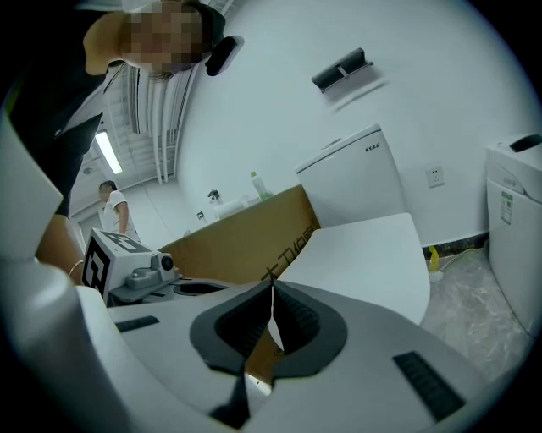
depth of the spot at pixel (x=216, y=131) ... 115.8 cm
depth of the spot at pixel (x=167, y=183) ... 297.8 cm
depth of the spot at pixel (x=276, y=254) ... 41.1 cm
